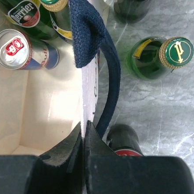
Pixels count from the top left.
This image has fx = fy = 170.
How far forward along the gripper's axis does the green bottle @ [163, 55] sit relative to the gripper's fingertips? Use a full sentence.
The remaining forward travel before the fingers are even with the green bottle @ [163, 55] is 57 millimeters.
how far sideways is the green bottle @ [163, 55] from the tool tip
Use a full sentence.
The off-center distance of the green bottle @ [163, 55] from the gripper centerline is 72 millimeters right.
